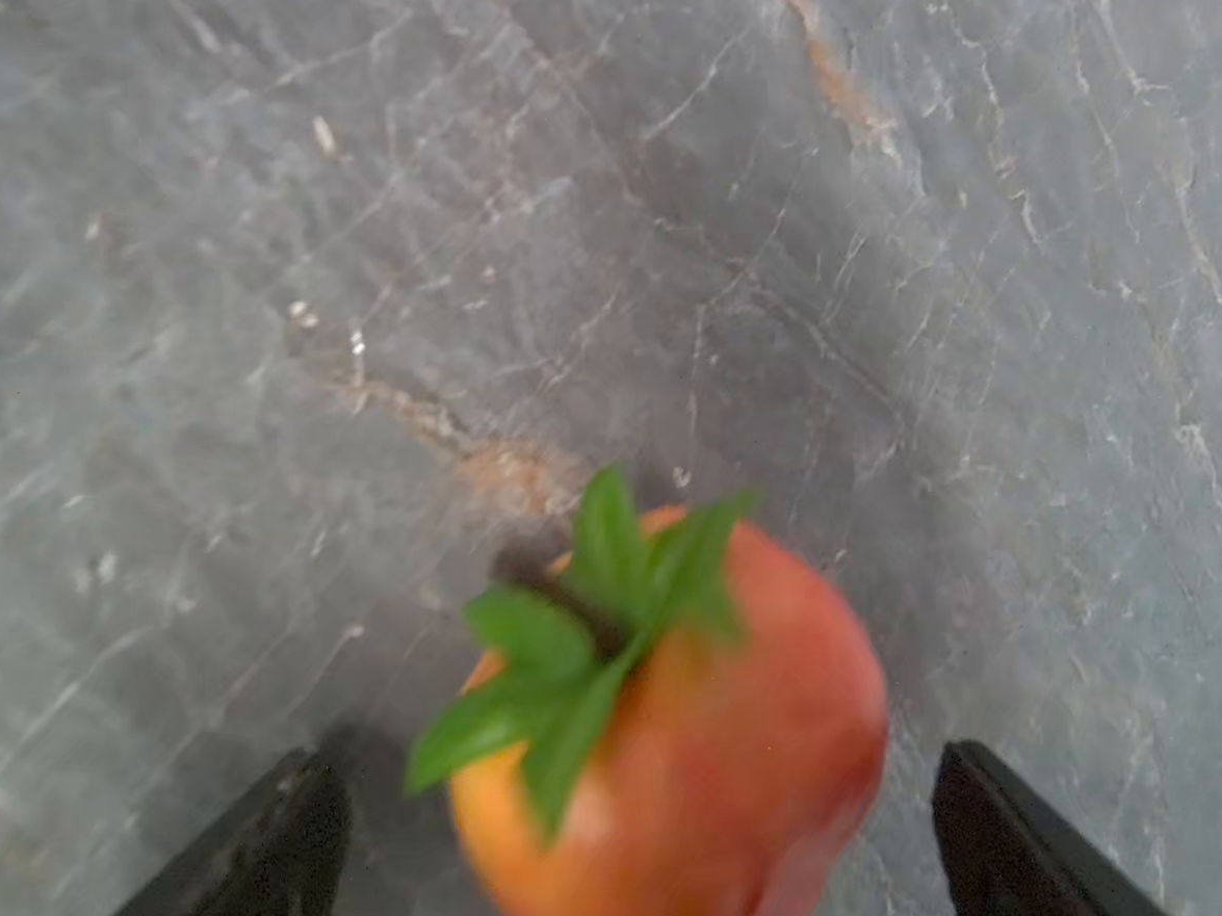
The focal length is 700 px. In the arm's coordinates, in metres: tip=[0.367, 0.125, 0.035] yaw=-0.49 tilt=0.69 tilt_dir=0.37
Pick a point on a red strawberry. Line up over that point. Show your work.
Red strawberry: at (670, 774)
Spot straight below the gripper: (628, 794)
Gap right in the picture: about -0.007 m (measured parallel to the ground, though from here the point appears right of the landing spot)
Gap up in the picture: about 0.012 m
Picture right, in the arm's axes = (cos(yaw), sin(yaw)) = (cos(-0.49), sin(-0.49)) = (0.882, -0.471)
Picture up, in the arm's axes = (-sin(yaw), cos(yaw)) = (0.471, 0.882)
Move = gap right * picture right + gap up * picture up = -0.007 * (0.882, -0.471) + 0.012 * (0.471, 0.882) = (-0.001, 0.014) m
Goal = tip + move = (0.367, 0.125) + (-0.001, 0.014) = (0.366, 0.139) m
Distance to move = sqrt((-0.001)^2 + 0.014^2) = 0.014 m
Lined up already (within 0.02 m)? 0.014 < 0.02, so yes
